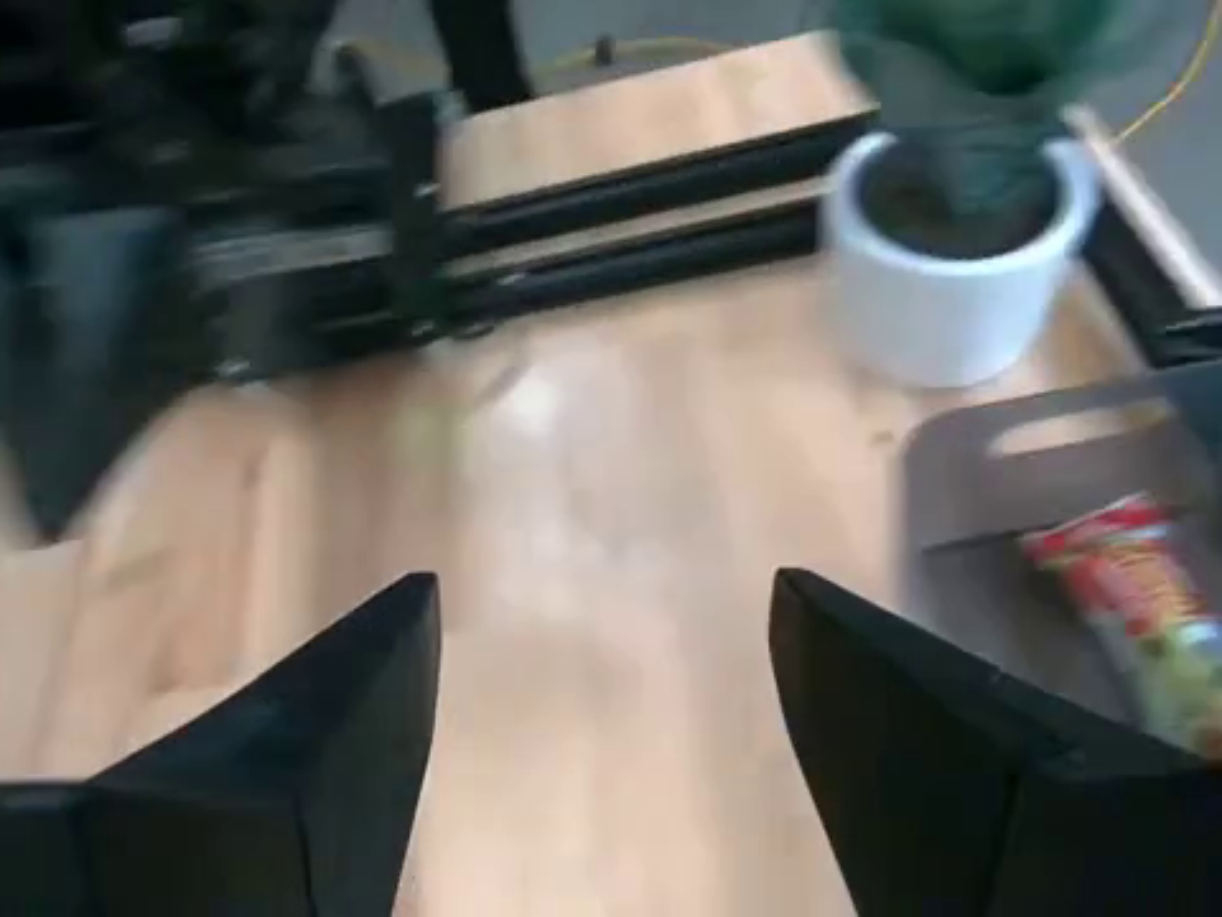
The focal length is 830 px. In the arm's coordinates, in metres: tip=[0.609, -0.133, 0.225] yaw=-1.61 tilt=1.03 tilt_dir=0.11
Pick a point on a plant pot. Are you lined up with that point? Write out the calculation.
Plant pot: at (935, 317)
Going straight down, the gripper lands at: (714, 898)
Offset right in the image ≈ 0.117 m
Offset up in the image ≈ 0.195 m
Image right, in the arm's axes = (cos(yaw), sin(yaw)) = (cos(-1.61), sin(-1.61)) = (-0.039, -0.999)
Image up, in the arm's axes = (-sin(yaw), cos(yaw)) = (0.999, -0.039)
Move = offset right · image right + offset up · image up = 0.117 · (-0.039, -0.999) + 0.195 · (0.999, -0.039) = (0.190, -0.124) m
Target = tip + move = (0.609, -0.133) + (0.190, -0.124) = (0.799, -0.257) m
Distance to move = √(0.190² + (-0.124)²) = 0.227 m
Lined up (within 0.02 m)? 0.227 ≥ 0.02, so no
